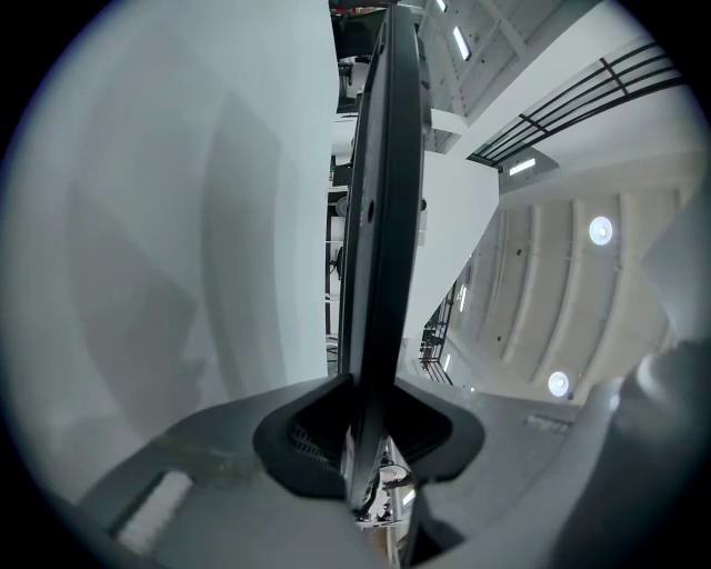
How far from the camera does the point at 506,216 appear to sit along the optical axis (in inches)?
180.97

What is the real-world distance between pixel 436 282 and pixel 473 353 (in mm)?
4575

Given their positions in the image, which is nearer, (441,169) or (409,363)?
(441,169)

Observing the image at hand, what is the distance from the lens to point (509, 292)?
4678mm

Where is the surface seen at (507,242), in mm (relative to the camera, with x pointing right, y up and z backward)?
(5199, 1625, -4694)

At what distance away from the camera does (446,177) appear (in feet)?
8.670

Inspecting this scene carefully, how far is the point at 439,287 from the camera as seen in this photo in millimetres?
3179

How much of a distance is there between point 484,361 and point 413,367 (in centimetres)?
297.7

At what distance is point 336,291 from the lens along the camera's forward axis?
3257mm

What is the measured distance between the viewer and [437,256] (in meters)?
3.013

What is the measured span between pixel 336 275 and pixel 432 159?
2935 millimetres

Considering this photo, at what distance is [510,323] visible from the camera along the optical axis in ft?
14.884

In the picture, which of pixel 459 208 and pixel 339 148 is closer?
pixel 339 148

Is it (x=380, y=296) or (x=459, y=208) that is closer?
(x=380, y=296)

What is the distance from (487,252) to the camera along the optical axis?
567.8cm

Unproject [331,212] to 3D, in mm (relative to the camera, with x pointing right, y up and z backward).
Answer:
(-426, 1136, -2358)

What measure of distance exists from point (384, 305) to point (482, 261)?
7787 mm
